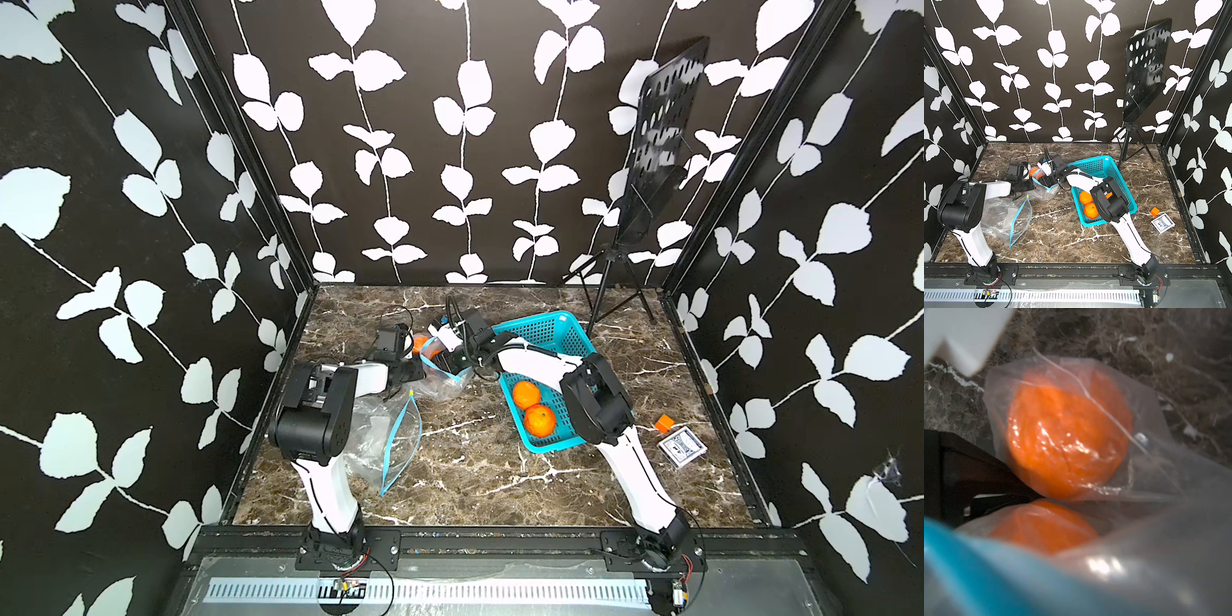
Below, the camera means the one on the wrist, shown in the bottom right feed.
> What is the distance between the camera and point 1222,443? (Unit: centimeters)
Around 13.3 cm.
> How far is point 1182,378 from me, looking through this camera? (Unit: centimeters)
Around 15.0 cm.
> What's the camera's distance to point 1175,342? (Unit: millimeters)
Around 160 mm.
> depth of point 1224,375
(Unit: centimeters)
Around 14.5 cm.
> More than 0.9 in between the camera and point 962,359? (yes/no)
Yes.
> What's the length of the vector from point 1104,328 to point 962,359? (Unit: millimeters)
Around 163 mm.
